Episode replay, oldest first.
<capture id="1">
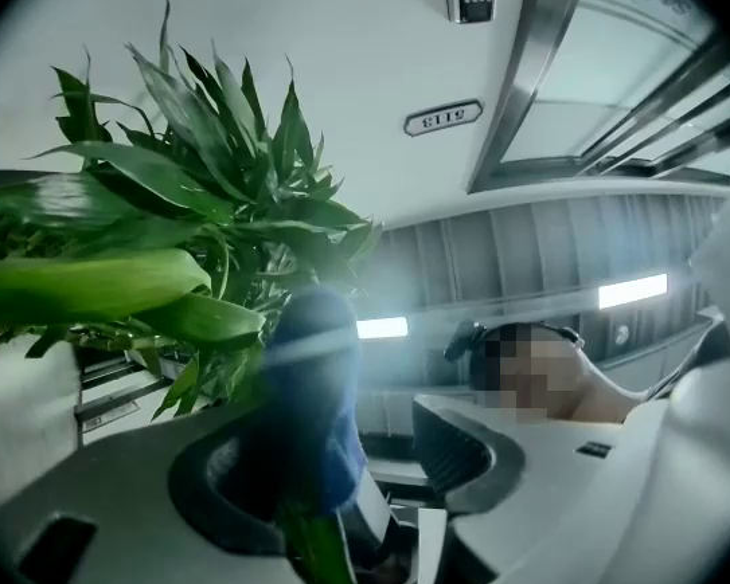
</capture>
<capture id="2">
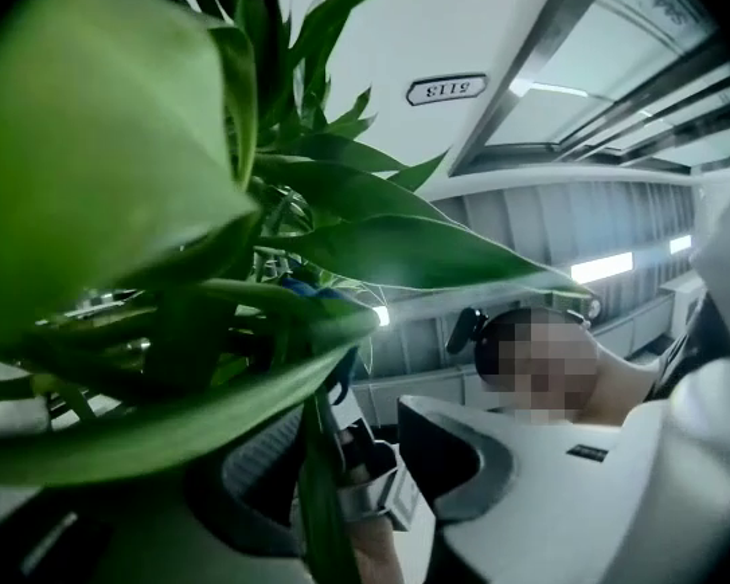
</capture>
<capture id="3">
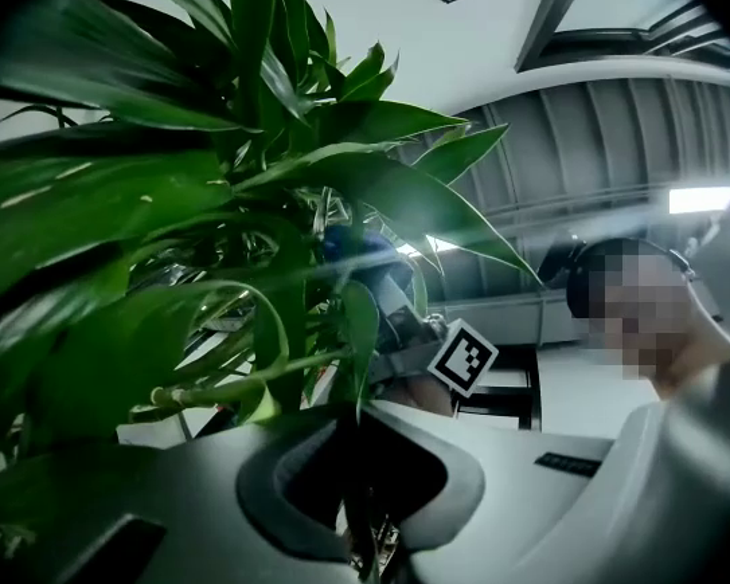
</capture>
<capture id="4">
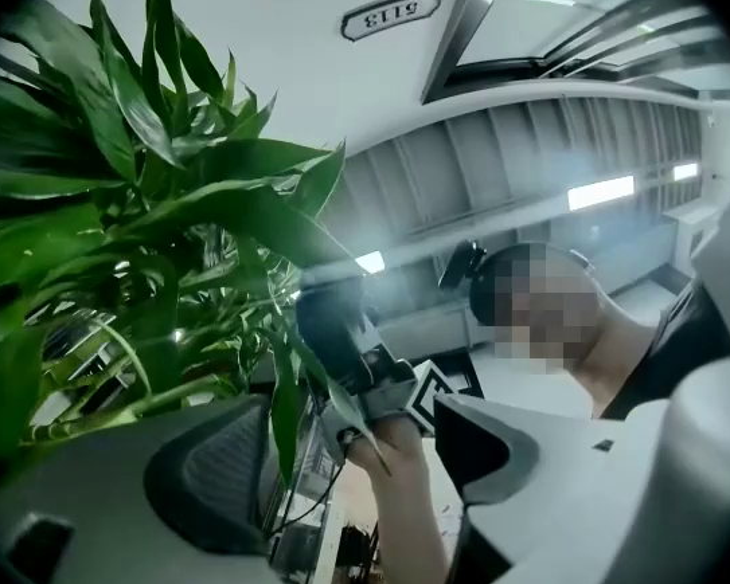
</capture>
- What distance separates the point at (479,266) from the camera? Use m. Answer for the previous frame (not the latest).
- 2.00 m
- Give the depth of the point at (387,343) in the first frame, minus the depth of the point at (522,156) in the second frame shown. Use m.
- 1.28 m
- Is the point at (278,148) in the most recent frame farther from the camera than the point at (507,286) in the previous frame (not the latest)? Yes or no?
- No
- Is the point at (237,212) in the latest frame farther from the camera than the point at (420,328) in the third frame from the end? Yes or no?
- No
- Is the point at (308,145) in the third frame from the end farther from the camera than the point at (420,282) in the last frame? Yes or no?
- No
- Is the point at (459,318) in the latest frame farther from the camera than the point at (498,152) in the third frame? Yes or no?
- Yes
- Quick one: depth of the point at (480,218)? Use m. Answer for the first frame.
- 1.87 m
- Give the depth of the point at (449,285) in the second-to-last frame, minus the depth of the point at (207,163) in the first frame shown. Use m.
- 2.15 m
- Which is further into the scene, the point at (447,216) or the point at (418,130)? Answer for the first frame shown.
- The point at (447,216)
